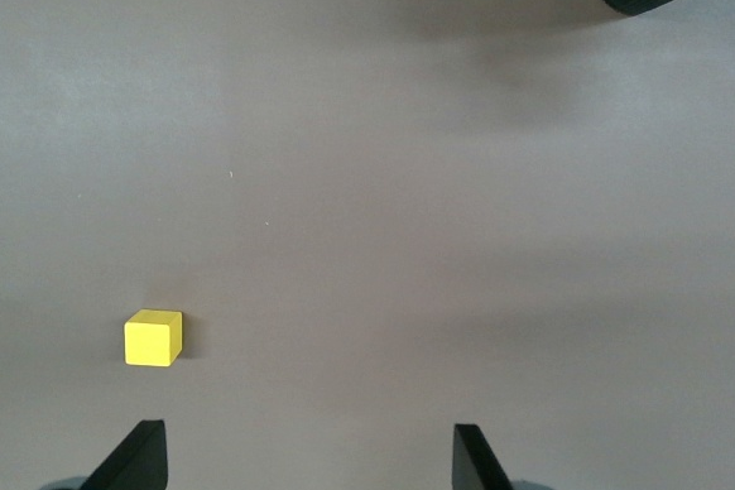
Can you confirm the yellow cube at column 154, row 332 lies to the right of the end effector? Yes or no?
No.

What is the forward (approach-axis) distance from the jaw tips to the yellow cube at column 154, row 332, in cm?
~36 cm.

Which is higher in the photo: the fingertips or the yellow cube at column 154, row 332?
The yellow cube at column 154, row 332.

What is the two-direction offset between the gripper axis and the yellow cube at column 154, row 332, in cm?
19 cm to the left, 6 cm down.

